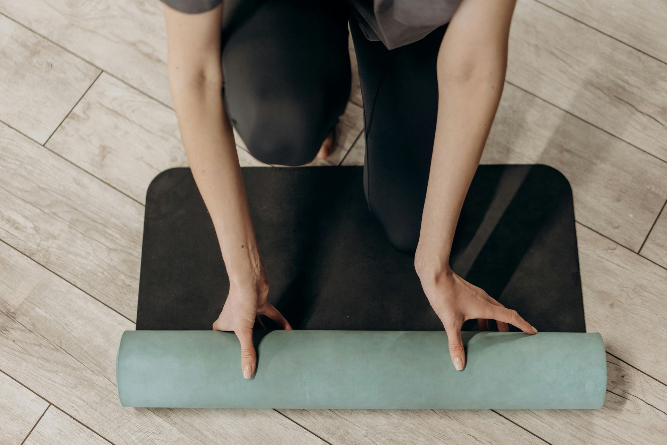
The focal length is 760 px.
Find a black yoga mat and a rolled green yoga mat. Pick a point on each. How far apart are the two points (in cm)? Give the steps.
Black yoga mat: pixel (357, 252), depth: about 116.8 cm
Rolled green yoga mat: pixel (363, 370), depth: about 100.3 cm
Offset across the image: about 14.9 cm
Depth offset = 116.8 - 100.3 = 16.5 cm
Straight-line distance = sqrt(offset across the image^2 + depth offset^2) = sqrt(14.9^2 + 16.5^2) = 22.2 cm
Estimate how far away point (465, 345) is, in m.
1.014
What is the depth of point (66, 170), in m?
1.260
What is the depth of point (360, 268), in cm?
115.7
